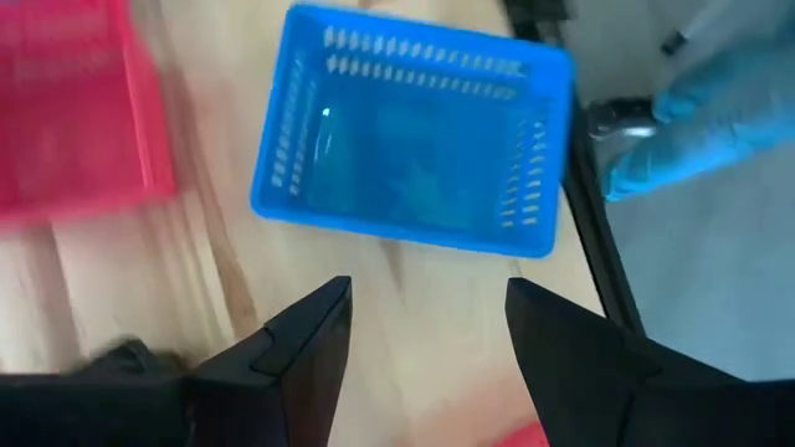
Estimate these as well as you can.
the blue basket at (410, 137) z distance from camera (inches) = 11
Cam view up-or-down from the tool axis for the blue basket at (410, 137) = up
